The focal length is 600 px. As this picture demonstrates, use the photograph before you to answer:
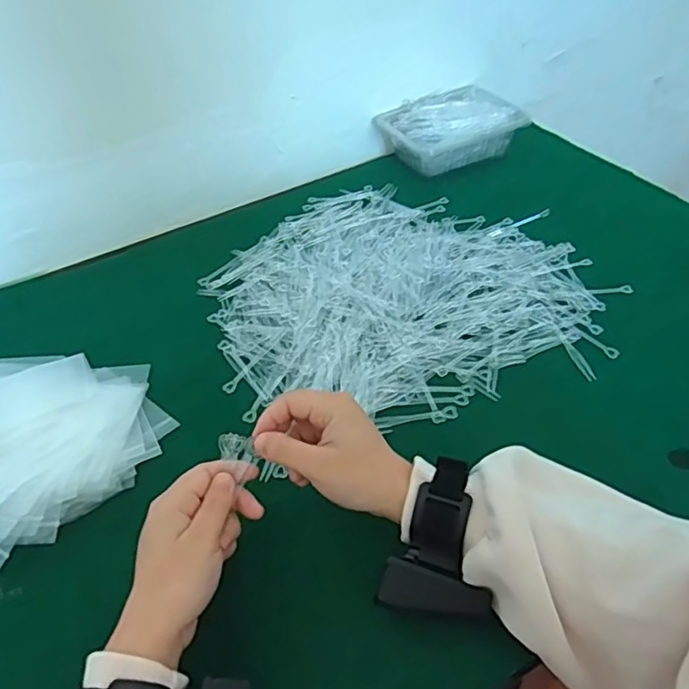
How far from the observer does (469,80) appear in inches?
33.97

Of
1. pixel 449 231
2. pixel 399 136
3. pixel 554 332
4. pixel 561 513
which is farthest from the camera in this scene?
pixel 399 136

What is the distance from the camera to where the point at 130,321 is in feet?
2.07

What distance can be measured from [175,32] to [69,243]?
290 millimetres

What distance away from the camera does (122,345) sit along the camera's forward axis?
606 millimetres

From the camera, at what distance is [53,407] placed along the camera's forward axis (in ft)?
1.77

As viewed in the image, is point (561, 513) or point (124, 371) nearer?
point (561, 513)

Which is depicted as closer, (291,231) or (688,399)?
(688,399)

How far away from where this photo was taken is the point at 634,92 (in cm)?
108.1

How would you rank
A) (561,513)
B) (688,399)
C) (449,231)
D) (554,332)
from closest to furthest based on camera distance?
(561,513), (688,399), (554,332), (449,231)

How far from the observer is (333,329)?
0.59 meters

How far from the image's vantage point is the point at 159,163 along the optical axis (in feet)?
2.47

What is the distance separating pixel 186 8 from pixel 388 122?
0.29 meters

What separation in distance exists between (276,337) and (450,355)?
0.17m

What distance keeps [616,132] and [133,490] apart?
1086 millimetres

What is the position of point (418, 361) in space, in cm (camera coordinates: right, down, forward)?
(6.8, 1.5, 55.2)

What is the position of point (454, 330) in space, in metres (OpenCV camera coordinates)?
(0.108, -0.014, 0.582)

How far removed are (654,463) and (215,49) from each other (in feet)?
2.16

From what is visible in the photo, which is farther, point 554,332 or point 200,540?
point 554,332

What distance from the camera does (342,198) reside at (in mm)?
760

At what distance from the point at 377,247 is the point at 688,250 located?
1.087 ft

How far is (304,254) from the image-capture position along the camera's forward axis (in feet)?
2.23

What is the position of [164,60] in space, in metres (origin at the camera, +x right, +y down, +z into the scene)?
(-0.220, -0.348, 0.721)
